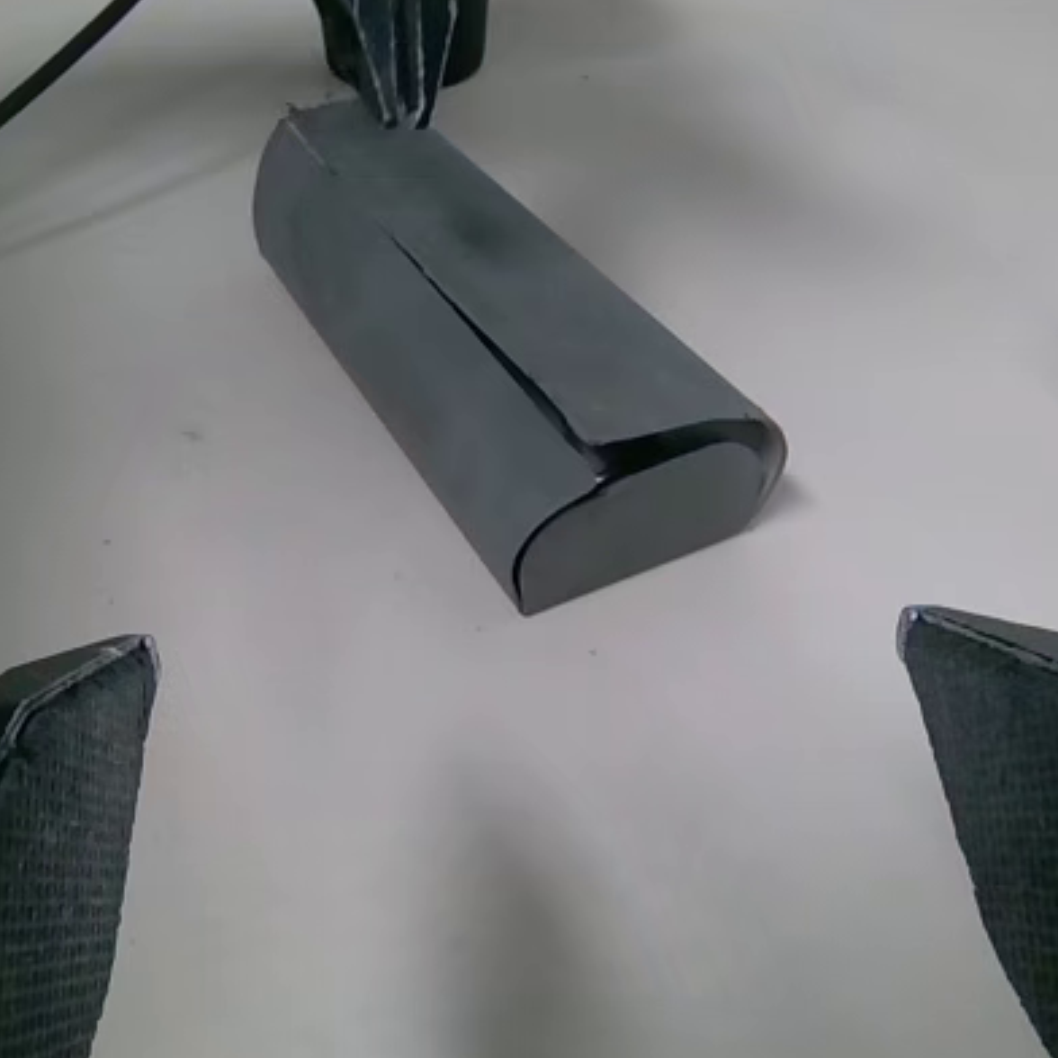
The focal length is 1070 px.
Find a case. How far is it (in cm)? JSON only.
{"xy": [492, 406], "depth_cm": 21.2}
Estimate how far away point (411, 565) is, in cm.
22.3
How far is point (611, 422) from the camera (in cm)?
19.9
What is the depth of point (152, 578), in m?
0.220
